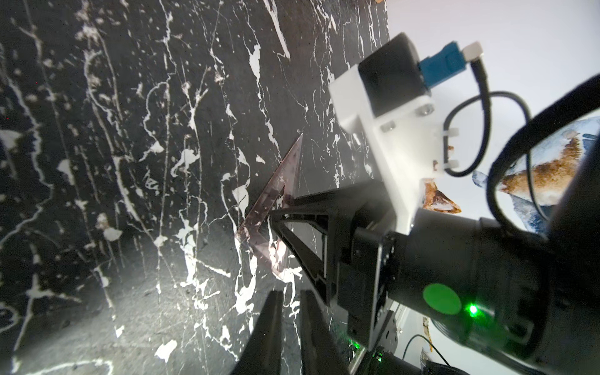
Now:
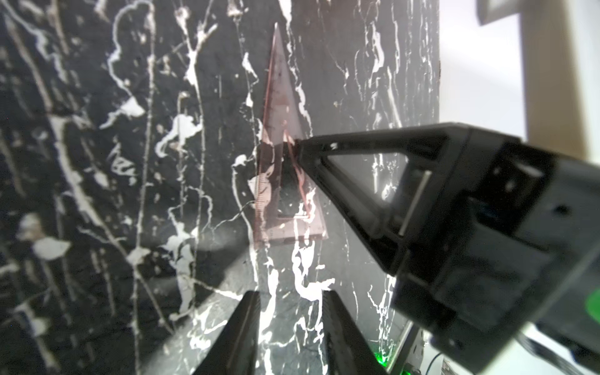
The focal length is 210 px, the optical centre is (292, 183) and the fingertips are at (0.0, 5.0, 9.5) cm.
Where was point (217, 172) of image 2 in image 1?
[210, 185]
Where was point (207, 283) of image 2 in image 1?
[205, 262]
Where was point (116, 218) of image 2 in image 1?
[148, 216]
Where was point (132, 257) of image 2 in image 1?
[157, 241]
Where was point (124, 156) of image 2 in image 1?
[152, 177]
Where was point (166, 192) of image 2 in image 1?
[177, 199]
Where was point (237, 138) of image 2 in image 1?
[224, 161]
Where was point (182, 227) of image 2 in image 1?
[187, 223]
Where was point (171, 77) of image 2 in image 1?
[179, 126]
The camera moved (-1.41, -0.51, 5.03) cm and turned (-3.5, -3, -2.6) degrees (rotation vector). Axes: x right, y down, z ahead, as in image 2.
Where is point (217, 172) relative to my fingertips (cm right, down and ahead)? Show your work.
Match in image 1: (210, 185)
Lens distortion: small
Without the rotation = (210, 185) rotated by (3.5, 3, 2.6) degrees = (223, 169)
Disparity in x = 223 - 217 = 6 px, too small to triangulate
Depth ~ 10.1 cm
Right of the camera = (x - centre x) * depth / focal length = (217 - 292) * 10.1 / 210 = -3.6 cm
Down from the camera = (y - centre y) * depth / focal length = (172 - 183) * 10.1 / 210 = -0.5 cm
From the fingertips = (right, down, depth) - fingertips = (-3.6, -0.5, 10.1) - (0.0, 5.0, 9.5) = (-3.6, -5.5, 0.6) cm
Would the fingertips close on that exact spot? no
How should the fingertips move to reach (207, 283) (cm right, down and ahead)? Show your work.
Match in image 1: (205, 262)
Lens distortion: small
Without the rotation = (205, 262) rotated by (3.5, 3, 2.6) degrees = (216, 243)
Disparity in y = 243 - 283 = -40 px
Pixels from centre = 243 - 183 = 60 px
Depth = (focal length * move down - pixels from centre * move ahead) / disparity = (210 * (-0.51) - 60 * 5.03) / (-40) = (-107.1 - 301.8) / (-40) = -408.9 / (-40) = 10.2 cm
Right of the camera ~ -4.1 cm
Down from the camera ~ 4.6 cm
From the fingertips = (right, down, depth) - fingertips = (-4.1, 4.6, 10.2) - (0.0, 5.0, 9.5) = (-4.1, -0.4, 0.7) cm
Would the fingertips close on that exact spot? maybe
